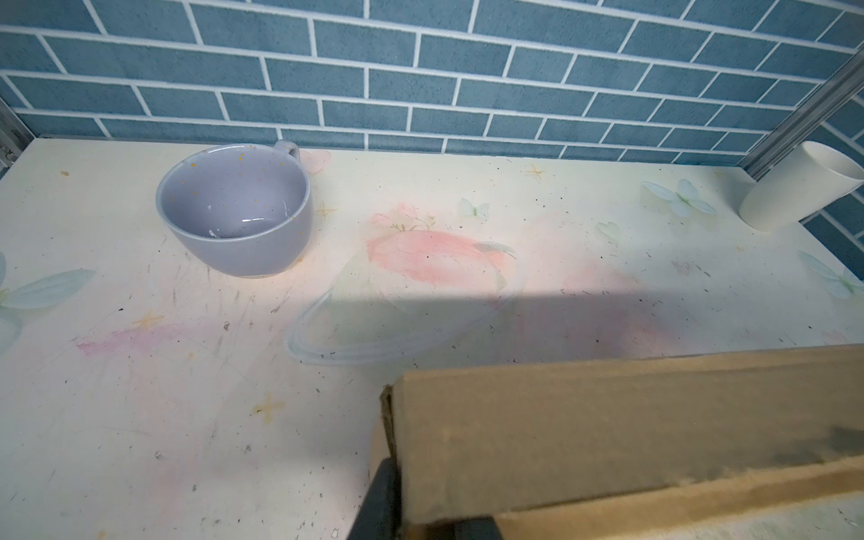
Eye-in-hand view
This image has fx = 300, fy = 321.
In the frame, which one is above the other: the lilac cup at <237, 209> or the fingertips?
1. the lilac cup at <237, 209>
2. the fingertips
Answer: 1
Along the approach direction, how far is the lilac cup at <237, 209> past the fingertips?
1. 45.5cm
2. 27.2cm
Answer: 2
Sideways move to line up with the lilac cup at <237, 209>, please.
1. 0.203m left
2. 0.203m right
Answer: 1
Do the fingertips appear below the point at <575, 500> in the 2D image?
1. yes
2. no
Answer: 2
